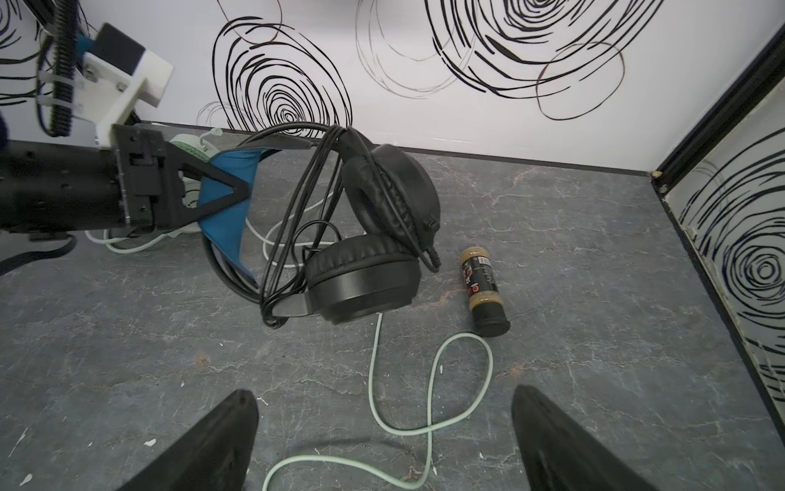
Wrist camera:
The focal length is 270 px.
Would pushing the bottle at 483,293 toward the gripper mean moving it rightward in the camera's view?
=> no
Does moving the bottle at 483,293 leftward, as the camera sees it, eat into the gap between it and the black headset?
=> yes
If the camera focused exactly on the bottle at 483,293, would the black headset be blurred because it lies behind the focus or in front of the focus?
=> in front of the focus
